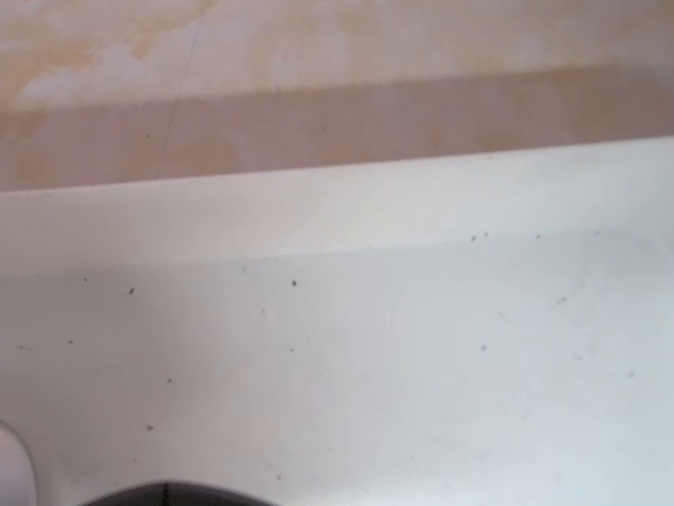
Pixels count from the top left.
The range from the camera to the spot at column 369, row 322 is 170 mm.
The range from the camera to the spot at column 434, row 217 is 172 mm.
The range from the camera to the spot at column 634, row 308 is 194 mm.
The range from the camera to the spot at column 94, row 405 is 143 mm.
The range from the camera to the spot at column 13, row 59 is 156 mm.
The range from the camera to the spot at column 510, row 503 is 173 mm.
